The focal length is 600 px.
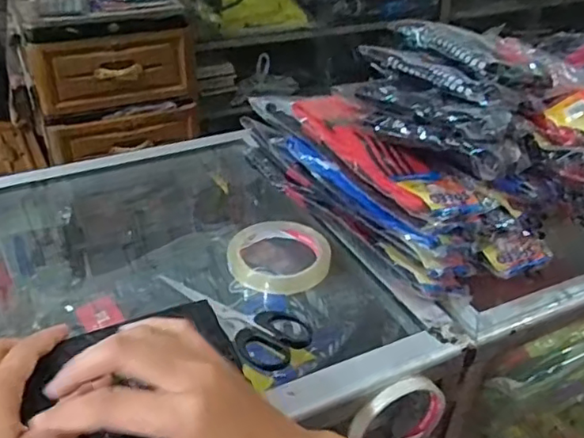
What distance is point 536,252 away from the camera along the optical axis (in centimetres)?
61.0

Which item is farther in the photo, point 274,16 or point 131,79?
point 274,16

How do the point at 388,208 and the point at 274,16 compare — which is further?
the point at 274,16

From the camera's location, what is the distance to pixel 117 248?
2112 mm

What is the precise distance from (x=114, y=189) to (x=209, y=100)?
0.444 m

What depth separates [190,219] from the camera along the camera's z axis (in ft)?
7.608

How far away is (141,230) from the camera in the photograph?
2150mm

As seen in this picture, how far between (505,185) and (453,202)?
72 millimetres

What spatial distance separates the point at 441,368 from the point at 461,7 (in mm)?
2045

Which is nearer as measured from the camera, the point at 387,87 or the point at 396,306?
the point at 396,306

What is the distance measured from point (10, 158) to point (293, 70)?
3.038 ft

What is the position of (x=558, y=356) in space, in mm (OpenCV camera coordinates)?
(296, 154, 664)

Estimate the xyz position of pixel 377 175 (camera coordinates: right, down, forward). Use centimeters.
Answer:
(8.2, -4.1, 58.2)

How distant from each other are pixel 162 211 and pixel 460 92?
1.701 meters

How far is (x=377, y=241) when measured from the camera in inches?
22.07

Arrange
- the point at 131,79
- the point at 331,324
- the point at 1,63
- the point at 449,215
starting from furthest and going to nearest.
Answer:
1. the point at 1,63
2. the point at 131,79
3. the point at 331,324
4. the point at 449,215

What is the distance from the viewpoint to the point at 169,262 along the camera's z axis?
2.177 feet

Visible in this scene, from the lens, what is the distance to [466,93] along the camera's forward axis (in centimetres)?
60.0

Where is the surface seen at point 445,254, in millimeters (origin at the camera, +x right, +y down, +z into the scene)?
(137, 32, 536)

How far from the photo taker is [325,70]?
2.073 m

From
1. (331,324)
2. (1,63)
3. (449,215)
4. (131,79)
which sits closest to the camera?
(449,215)

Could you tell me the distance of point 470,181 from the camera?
0.578 metres

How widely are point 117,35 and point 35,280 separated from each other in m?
0.799
